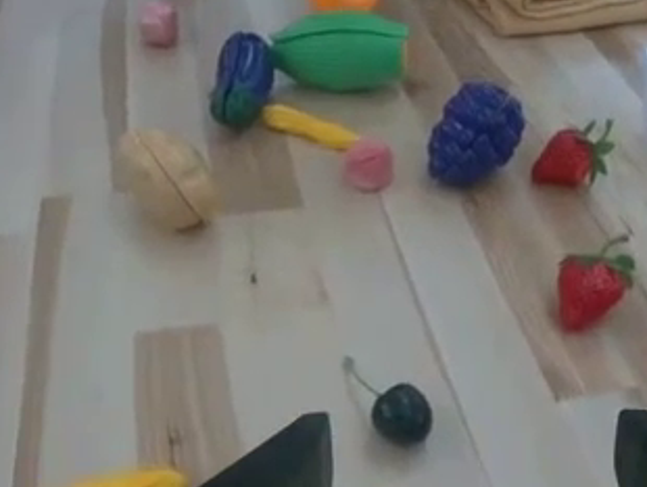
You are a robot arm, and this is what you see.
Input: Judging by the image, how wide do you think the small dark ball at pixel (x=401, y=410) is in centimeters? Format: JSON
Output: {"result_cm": 2.4}
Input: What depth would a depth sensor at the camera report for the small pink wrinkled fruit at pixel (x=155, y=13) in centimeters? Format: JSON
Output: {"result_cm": 45.5}
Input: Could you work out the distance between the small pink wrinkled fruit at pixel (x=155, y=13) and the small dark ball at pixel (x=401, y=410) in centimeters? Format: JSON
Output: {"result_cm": 34.8}
